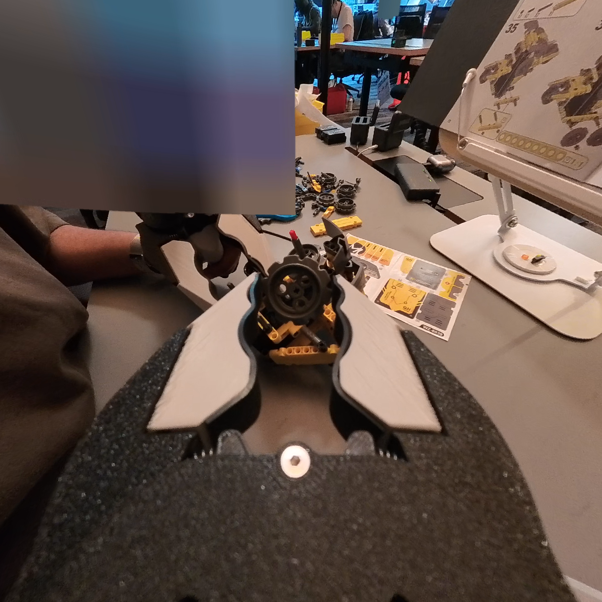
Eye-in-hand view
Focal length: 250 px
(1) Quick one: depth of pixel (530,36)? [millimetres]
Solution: 255 mm
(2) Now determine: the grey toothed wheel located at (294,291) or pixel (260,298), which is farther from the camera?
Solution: the grey toothed wheel located at (294,291)
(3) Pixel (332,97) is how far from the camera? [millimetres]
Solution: 3450 mm
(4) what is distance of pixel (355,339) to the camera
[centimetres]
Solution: 9.0 cm
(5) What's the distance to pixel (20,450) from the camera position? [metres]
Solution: 0.176 m
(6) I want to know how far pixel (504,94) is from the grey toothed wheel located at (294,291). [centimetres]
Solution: 33.7 cm
